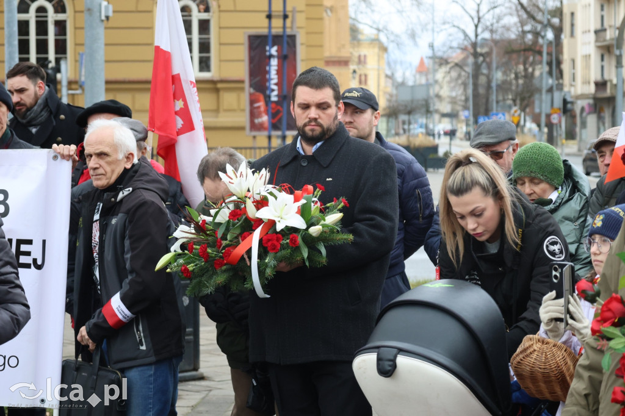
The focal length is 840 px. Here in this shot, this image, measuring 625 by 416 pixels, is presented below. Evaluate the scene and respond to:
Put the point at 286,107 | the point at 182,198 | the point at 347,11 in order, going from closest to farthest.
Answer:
1. the point at 182,198
2. the point at 286,107
3. the point at 347,11

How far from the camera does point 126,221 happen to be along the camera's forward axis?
13.9 feet

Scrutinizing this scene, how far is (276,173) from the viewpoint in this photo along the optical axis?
4.16 m

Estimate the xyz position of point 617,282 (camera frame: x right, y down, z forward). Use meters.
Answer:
(1.02, 0.25, 2.82)

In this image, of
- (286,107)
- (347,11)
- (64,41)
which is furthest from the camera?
(347,11)

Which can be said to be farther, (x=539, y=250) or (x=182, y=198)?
(x=182, y=198)

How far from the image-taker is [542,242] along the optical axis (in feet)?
12.1

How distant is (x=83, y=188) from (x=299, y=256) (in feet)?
6.86

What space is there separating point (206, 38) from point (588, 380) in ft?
66.5

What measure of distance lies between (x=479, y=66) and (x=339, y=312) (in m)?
63.2

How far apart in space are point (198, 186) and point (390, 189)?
9.58ft

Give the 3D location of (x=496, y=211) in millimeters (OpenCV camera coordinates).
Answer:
(818, 15, 3748)

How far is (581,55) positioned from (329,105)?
76.0 metres

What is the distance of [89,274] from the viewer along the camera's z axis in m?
4.47

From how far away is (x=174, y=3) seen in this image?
705 centimetres

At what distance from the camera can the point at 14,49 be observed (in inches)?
419

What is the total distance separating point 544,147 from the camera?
484 centimetres

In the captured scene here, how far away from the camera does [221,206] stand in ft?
12.5

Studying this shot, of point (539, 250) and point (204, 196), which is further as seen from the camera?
point (204, 196)

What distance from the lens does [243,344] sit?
481 cm

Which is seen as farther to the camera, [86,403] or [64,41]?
[64,41]

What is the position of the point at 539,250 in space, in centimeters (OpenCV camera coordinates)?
(99, 19, 368)

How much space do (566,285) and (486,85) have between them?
247ft
